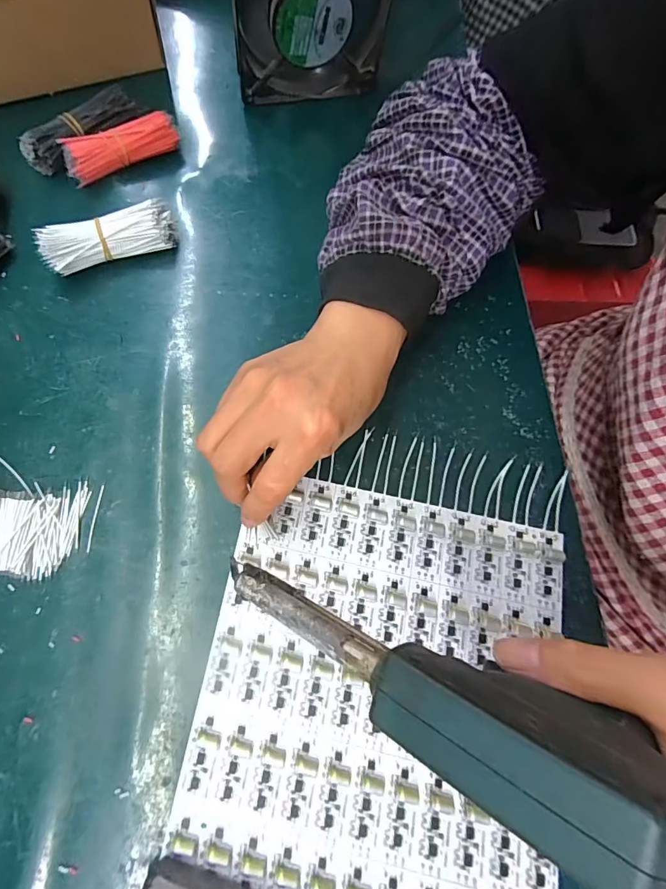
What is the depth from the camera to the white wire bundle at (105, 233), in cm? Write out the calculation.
Edges: (40, 255), (175, 220)
Real size across the view ≈ 10.5 cm
Size in pixels = √((175 − 40)² + (255 − 220)²) = 139 px
Focal length ≈ 440 px
Distance from the camera = focal length × real size / size in pixels = 440 × 10.5 / 139 = 33.2 cm
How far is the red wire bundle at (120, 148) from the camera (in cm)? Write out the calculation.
Edges: (66, 165), (178, 130)
Real size across the view ≈ 9.7 cm
Size in pixels = √((178 − 66)² + (165 − 130)²) = 117 px
Distance from the camera = focal length × real size / size in pixels = 440 × 9.7 / 117 = 36.5 cm
